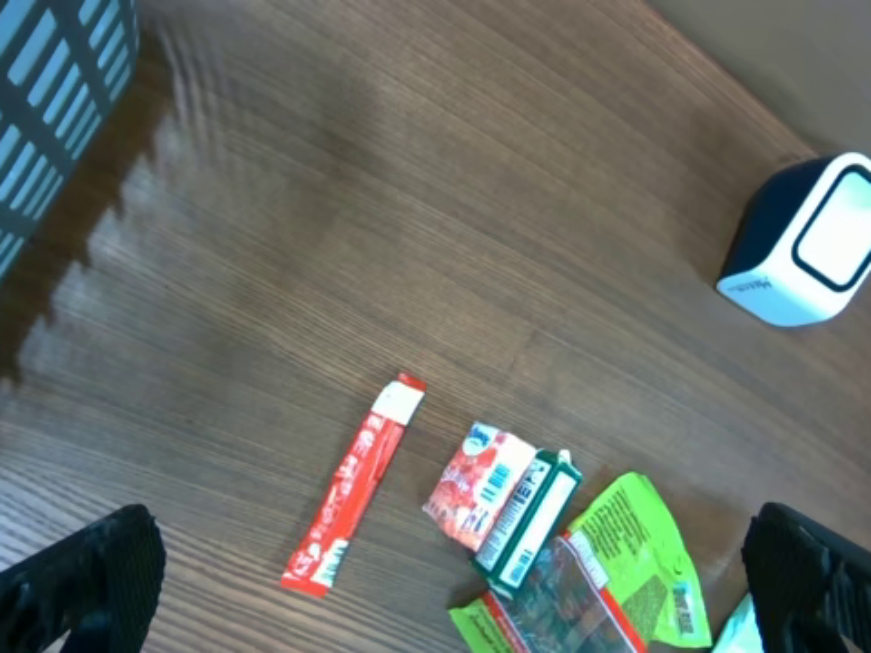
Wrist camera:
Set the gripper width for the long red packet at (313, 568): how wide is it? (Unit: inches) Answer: 1.1 in
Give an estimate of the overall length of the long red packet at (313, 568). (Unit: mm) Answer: 152 mm
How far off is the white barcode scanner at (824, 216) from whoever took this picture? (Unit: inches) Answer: 17.1 in
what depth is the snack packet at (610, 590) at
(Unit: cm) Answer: 43.3 cm
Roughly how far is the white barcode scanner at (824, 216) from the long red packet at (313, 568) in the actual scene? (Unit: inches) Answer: 17.3 in
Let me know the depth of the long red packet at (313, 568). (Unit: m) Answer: 0.373 m
